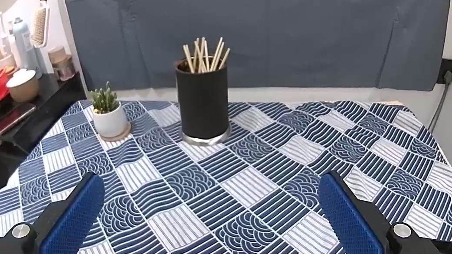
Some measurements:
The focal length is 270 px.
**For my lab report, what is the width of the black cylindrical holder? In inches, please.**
3.9 in.

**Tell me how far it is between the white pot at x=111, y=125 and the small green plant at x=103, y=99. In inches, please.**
2.4 in.

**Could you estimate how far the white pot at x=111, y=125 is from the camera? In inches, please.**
22.5 in.

